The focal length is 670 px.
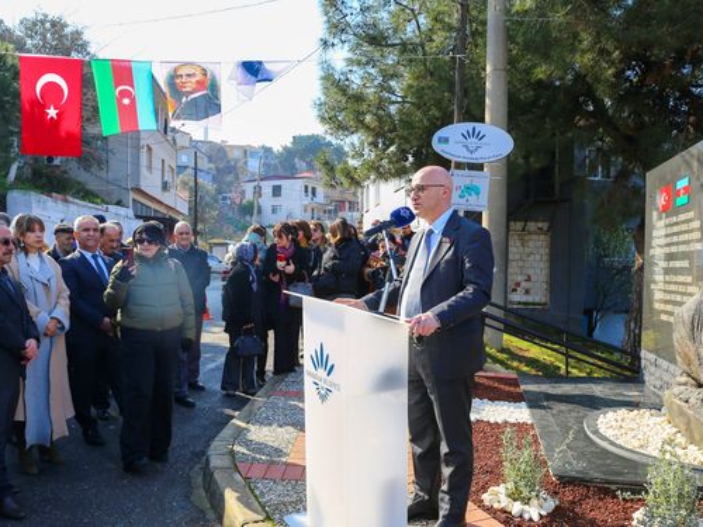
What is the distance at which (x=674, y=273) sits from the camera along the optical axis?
6332 mm

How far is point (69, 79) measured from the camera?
9.95 metres

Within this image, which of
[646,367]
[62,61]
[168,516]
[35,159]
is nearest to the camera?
[168,516]

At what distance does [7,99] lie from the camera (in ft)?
46.1

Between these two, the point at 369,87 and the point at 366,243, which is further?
the point at 369,87

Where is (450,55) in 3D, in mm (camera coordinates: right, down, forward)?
(1731, -3642, 11837)

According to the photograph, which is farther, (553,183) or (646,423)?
(553,183)

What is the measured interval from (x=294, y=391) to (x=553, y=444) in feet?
9.29

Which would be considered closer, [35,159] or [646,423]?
[646,423]

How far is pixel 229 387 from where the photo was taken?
7114 mm

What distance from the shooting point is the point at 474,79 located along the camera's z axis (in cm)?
1206

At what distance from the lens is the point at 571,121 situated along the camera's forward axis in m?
11.2

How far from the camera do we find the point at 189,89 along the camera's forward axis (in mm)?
10587

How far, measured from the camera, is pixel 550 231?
17447 mm

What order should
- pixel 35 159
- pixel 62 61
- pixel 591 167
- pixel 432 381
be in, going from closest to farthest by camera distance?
pixel 432 381, pixel 62 61, pixel 591 167, pixel 35 159

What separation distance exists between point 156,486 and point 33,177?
22.6 metres

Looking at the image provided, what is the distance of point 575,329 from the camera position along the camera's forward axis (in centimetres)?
1759

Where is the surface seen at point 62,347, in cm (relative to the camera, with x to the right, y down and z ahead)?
(-223, 65, 514)

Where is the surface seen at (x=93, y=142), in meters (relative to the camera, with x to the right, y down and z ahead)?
(-10.66, -5.00, 27.57)

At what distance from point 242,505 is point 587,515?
194 centimetres

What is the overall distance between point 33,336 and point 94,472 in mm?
1143

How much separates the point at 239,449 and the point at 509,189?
536 inches

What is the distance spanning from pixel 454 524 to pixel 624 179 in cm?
968
